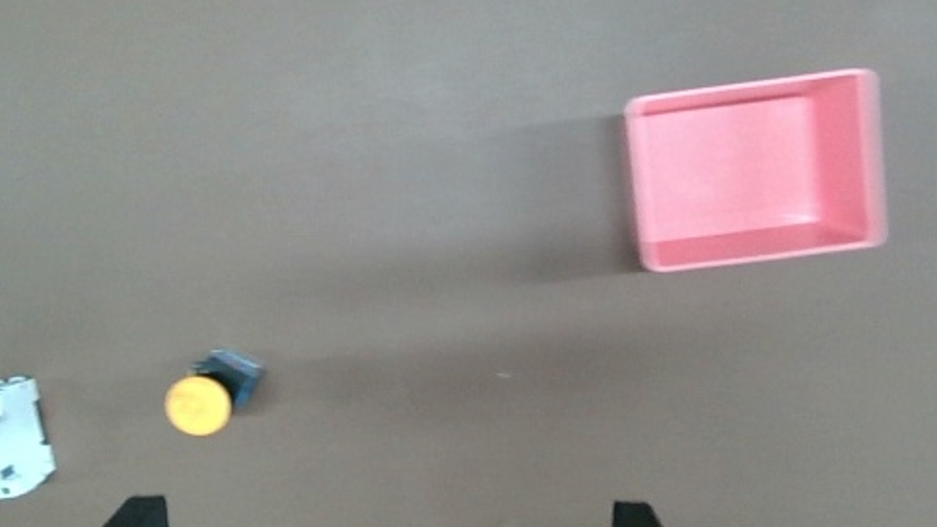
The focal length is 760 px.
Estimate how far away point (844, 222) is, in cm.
49.1
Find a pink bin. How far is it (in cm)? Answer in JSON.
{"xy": [757, 170], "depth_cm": 52.3}
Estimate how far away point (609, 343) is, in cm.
54.3
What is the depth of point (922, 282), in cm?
52.9
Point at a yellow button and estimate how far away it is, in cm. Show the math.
Location: (199, 403)
Edge pixels: (175, 384), (221, 429)
Size in the image = √((221 - 175)² + (429 - 384)²) = 64 px
Actual size ≈ 4.1 cm
Distance from the camera = focal length · actual size / size in the image = 760 · 4.1 / 64 = 48.7 cm
